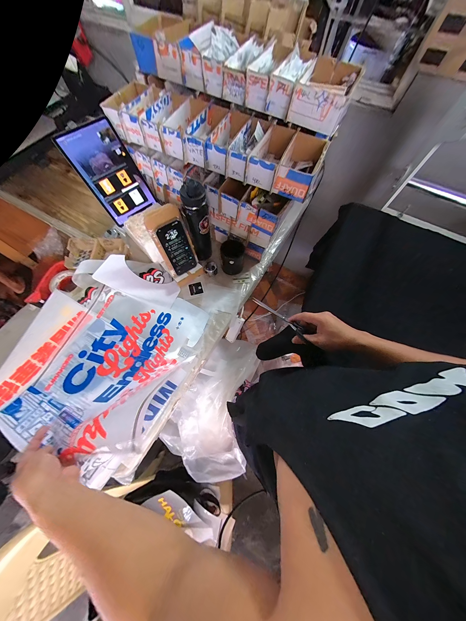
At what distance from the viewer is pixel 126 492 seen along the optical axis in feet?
2.10

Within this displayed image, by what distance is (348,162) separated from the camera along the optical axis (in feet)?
2.97

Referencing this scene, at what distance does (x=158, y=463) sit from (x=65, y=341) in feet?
3.22

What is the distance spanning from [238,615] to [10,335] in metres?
0.86

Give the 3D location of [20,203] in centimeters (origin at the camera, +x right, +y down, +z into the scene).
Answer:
(-96.3, -48.5, 90.3)

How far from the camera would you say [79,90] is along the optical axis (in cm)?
108.2

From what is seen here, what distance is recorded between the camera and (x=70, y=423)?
0.40 metres

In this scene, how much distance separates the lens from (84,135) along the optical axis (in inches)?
22.14

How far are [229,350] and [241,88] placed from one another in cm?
85.0

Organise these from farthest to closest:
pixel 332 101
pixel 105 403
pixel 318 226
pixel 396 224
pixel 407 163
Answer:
pixel 318 226, pixel 407 163, pixel 396 224, pixel 332 101, pixel 105 403

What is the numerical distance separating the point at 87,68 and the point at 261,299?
1.67 meters

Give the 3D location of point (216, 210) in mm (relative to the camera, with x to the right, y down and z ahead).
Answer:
(-53, -324, 648)

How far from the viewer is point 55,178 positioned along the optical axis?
3.161ft

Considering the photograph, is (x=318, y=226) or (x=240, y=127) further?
(x=318, y=226)

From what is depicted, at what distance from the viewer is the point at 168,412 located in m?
0.56

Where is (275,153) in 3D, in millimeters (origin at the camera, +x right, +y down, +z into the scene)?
(128, -474, 602)

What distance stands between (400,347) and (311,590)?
39.0 cm

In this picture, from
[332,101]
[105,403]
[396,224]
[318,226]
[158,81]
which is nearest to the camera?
[105,403]

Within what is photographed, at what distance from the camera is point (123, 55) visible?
1.01m

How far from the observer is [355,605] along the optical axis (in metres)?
0.10

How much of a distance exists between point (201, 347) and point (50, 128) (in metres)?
1.30

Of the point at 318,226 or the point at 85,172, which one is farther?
the point at 318,226

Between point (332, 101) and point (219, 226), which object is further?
point (219, 226)
